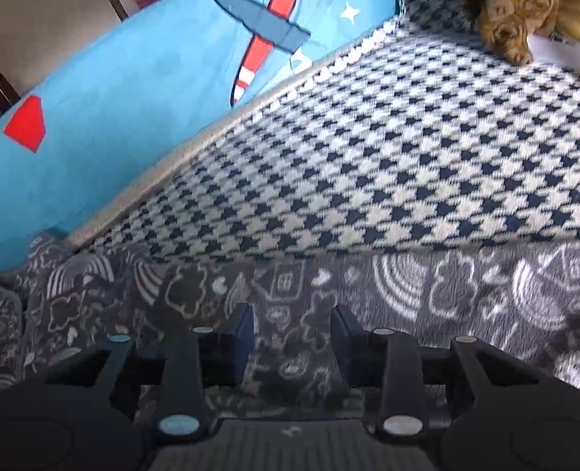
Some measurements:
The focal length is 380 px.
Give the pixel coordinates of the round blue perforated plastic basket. round blue perforated plastic basket not visible
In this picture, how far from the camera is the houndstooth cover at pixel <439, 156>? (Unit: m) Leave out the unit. 0.271
